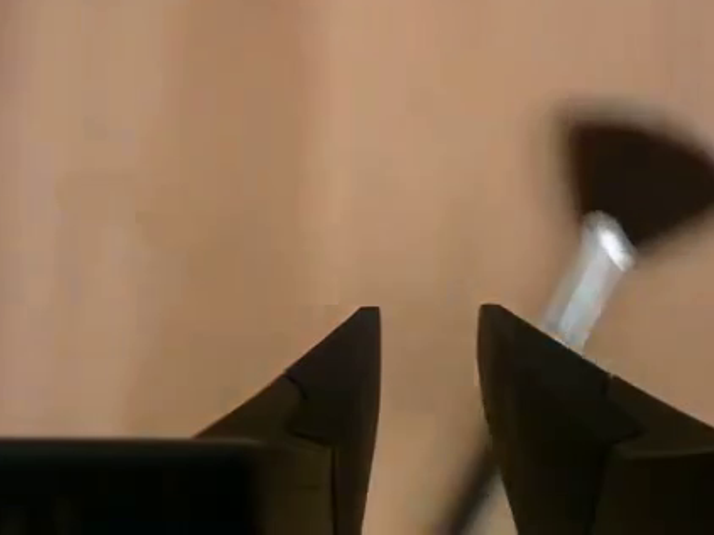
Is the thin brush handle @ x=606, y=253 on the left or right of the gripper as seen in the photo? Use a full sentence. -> With respect to the fingers, the thin brush handle @ x=606, y=253 is located on the right.
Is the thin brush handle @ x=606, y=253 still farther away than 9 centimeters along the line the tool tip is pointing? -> no
